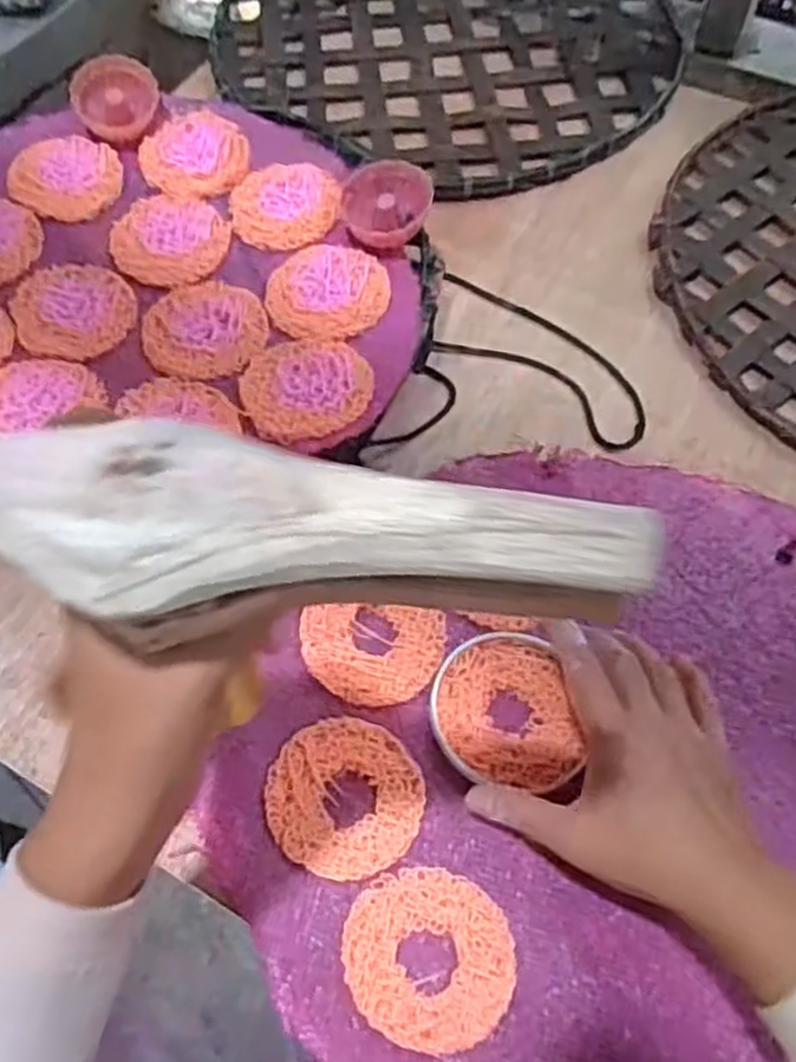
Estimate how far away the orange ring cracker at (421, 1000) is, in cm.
39.4
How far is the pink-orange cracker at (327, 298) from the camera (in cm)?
54.4
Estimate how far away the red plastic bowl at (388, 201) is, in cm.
56.5
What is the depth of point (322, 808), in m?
0.425
